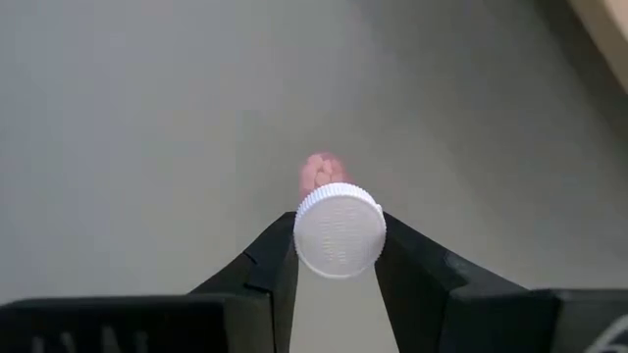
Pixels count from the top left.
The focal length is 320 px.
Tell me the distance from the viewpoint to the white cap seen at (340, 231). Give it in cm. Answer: ~7.6 centimeters
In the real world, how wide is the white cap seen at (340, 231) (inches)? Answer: ~0.9 inches
